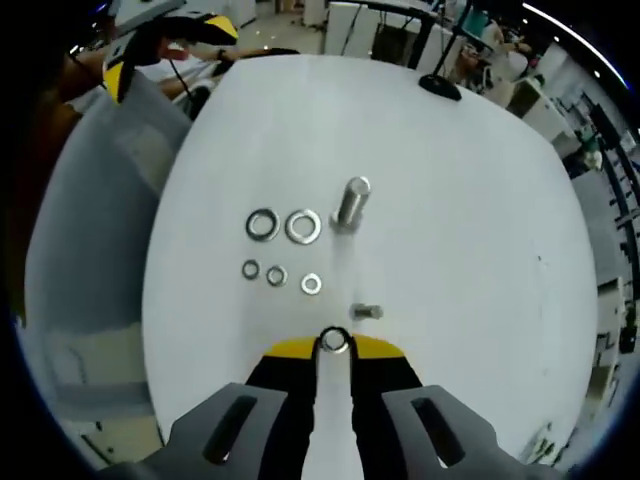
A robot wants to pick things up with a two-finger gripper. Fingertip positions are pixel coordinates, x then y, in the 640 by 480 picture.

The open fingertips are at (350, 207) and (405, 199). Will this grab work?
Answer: No

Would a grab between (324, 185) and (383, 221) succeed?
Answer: Yes

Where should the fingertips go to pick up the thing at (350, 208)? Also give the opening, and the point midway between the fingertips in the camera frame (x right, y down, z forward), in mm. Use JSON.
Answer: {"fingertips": [[332, 200], [369, 211]], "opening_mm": 33, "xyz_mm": [20, -33, 180]}

